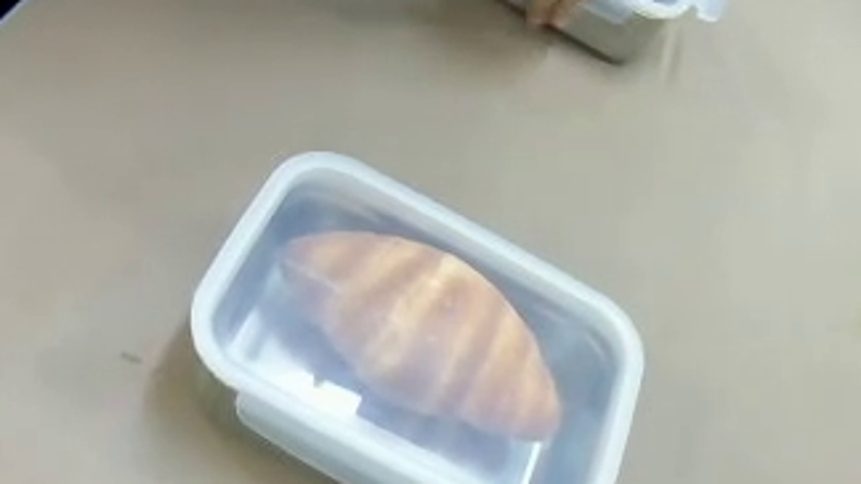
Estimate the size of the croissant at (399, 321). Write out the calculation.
Physical size ≈ 12.5 cm
Opposite edges: (287, 284), (549, 371)
Size in the image = sqrt((549 - 287)^2 + (371 - 284)^2) = 276 px
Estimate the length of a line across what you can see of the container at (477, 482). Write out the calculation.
Physical size ≈ 19.2 cm
Opposite edges: (221, 250), (617, 468)
Size in the image = sqrt((617 - 221)^2 + (468 - 250)^2) = 452 px
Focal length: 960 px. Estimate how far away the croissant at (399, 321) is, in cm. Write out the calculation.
Distance from the camera = focal length * physical size / size in the image = 960 * 12.5 / 276 = 43.5 cm
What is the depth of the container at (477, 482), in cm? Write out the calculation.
Distance from the camera = focal length * physical size / size in the image = 960 * 19.2 / 452 = 40.8 cm
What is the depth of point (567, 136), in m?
0.587
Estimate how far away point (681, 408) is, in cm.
51.0
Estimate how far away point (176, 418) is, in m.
0.416
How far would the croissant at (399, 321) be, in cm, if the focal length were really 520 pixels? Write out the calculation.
Distance from the camera = focal length * physical size / size in the image = 520 * 12.5 / 276 = 23.6 cm
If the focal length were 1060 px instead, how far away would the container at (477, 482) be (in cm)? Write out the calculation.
Distance from the camera = focal length * physical size / size in the image = 1060 * 19.2 / 452 = 45.0 cm
